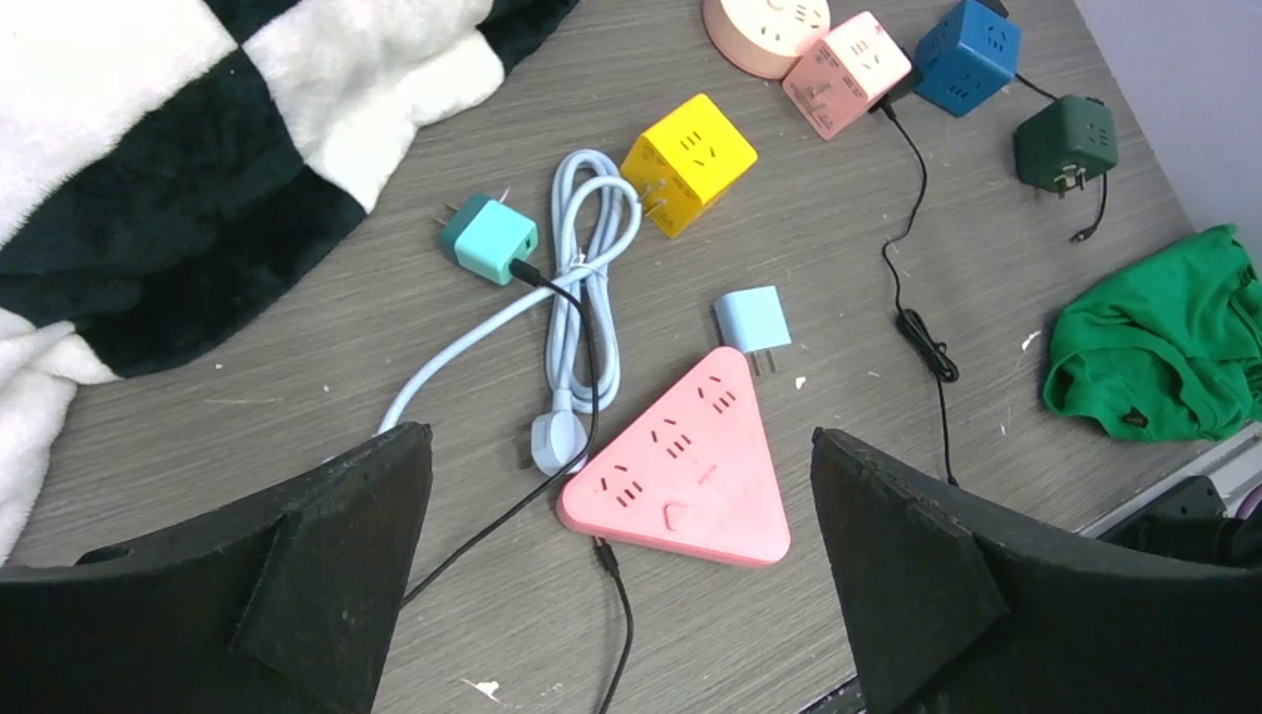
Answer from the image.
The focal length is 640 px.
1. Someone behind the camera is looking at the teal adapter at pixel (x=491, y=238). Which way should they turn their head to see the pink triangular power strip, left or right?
right
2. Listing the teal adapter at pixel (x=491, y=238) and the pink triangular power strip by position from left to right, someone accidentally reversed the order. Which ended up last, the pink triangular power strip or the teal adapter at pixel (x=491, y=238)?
the teal adapter
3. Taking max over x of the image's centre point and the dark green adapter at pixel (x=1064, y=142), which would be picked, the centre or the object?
the object
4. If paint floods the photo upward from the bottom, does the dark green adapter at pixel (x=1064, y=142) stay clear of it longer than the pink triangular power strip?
yes
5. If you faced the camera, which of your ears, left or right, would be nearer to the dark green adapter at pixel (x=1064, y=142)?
left
